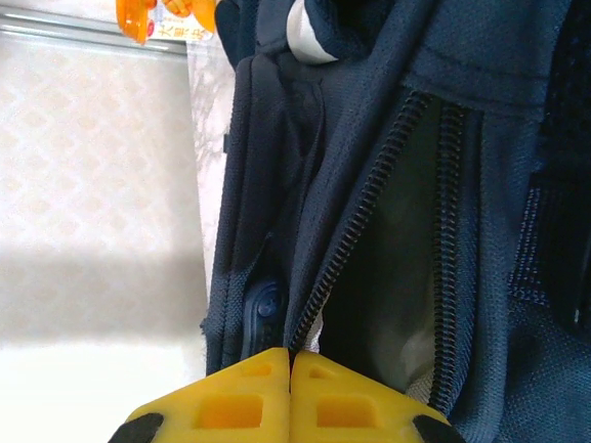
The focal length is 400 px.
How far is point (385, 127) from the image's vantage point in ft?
0.263

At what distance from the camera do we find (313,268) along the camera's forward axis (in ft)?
0.294

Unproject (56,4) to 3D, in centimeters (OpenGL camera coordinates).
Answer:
(-34.6, 31.5, -56.9)

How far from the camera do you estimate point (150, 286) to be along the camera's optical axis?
26.39 inches

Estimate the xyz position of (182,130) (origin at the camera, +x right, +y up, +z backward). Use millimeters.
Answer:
(-203, 164, -719)

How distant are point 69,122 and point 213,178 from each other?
10.26 inches

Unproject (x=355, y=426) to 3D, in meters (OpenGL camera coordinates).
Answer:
(0.011, -0.037, -0.072)

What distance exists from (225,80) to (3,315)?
0.457 metres

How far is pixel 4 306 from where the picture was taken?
1.846 ft

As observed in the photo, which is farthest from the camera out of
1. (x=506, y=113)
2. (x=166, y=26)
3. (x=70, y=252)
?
(x=70, y=252)

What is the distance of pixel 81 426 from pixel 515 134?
0.720 meters

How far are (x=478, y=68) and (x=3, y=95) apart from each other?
0.706 metres

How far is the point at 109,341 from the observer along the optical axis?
2.070ft

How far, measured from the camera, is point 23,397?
1.859 feet

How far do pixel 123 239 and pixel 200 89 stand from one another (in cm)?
27.3

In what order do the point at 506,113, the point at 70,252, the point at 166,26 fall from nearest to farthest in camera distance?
the point at 506,113 → the point at 166,26 → the point at 70,252

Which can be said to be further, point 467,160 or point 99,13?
point 99,13

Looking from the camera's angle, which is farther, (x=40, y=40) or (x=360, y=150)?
(x=40, y=40)

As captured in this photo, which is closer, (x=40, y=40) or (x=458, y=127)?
(x=458, y=127)

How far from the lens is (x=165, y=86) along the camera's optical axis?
708 mm

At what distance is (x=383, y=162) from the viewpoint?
0.082 meters

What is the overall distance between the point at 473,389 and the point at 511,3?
0.079 m

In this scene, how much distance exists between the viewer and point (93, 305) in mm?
623
